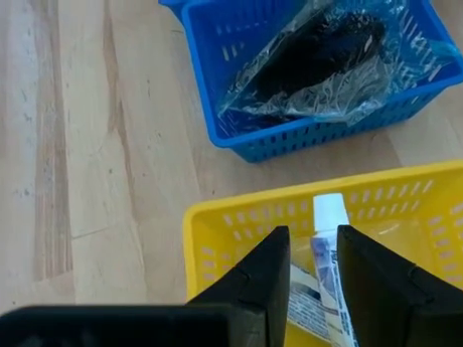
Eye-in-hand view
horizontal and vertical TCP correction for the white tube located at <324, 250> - 1.0 centimeters to the right, 2.6 centimeters down
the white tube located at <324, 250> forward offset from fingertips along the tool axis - 3.3 centimeters
